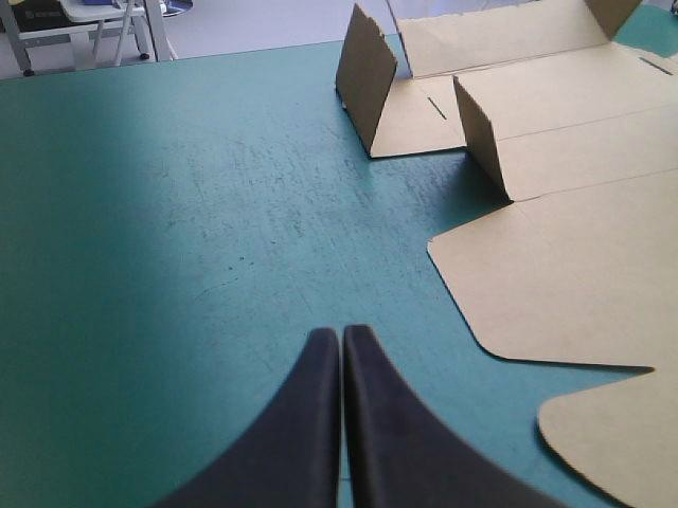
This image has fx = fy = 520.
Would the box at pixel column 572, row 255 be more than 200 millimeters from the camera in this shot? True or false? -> True.
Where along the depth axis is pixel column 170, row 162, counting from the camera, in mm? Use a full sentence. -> Pixel column 170, row 162 appears at a camera distance of 520 millimeters.
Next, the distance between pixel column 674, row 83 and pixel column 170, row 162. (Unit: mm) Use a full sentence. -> Between pixel column 674, row 83 and pixel column 170, row 162, the distance is 622 millimeters.
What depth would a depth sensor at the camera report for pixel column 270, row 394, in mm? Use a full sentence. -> The depth of pixel column 270, row 394 is 318 millimeters.
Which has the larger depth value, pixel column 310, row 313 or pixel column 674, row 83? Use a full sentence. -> Looking at pixel column 310, row 313 and pixel column 674, row 83, the one further back is pixel column 674, row 83.
